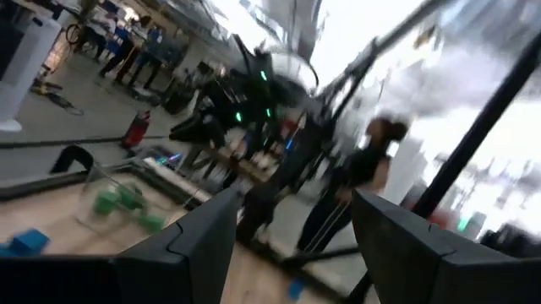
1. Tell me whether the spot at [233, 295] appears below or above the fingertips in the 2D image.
below
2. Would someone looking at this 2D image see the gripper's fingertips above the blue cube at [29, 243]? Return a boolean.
true
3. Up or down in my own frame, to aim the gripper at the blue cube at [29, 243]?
down
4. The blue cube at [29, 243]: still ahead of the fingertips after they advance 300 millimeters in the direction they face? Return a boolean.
false
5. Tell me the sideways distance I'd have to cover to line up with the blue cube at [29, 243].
left: 325 millimeters
